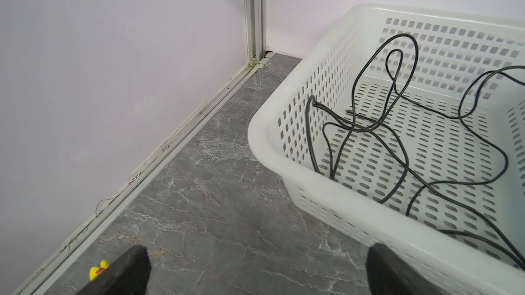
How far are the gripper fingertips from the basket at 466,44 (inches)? 15.8 in, roughly.
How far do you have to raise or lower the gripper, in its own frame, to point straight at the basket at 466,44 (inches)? It's 2.0 in up.
